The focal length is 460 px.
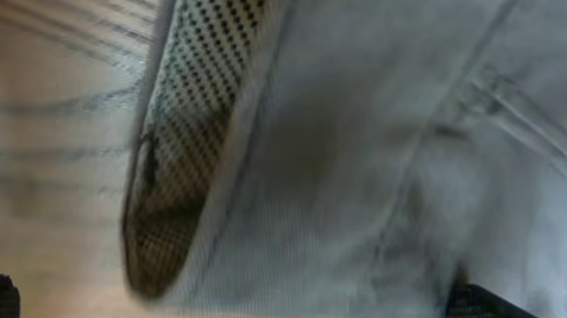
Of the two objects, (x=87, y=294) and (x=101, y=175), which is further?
(x=87, y=294)

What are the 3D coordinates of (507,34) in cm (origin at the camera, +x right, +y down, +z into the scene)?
(3.8, -2.2, 8.1)

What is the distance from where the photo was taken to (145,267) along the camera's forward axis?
0.387 ft

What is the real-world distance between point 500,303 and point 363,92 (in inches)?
1.77

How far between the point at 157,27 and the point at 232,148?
0.095 feet

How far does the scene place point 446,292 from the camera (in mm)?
122

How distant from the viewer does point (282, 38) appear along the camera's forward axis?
7.5 cm

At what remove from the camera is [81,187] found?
0.313 feet

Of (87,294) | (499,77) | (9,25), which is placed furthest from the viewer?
(87,294)

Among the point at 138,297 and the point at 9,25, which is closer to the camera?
the point at 9,25

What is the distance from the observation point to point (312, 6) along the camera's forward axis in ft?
0.235

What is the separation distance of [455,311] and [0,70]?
100 millimetres

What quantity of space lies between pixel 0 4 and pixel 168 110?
0.032 meters

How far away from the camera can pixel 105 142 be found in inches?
3.44

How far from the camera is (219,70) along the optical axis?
7.9 cm

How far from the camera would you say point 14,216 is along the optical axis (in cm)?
10.0

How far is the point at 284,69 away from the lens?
0.260 ft

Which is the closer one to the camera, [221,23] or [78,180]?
[221,23]

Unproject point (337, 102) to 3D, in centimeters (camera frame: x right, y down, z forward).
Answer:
(1.0, -1.1, 8.6)

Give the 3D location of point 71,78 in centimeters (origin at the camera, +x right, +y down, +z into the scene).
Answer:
(-3.7, -1.4, 7.6)

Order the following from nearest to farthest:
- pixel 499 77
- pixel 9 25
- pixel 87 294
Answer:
pixel 9 25 < pixel 499 77 < pixel 87 294

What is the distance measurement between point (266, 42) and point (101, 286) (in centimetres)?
8.9

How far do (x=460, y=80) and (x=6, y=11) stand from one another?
0.078 m
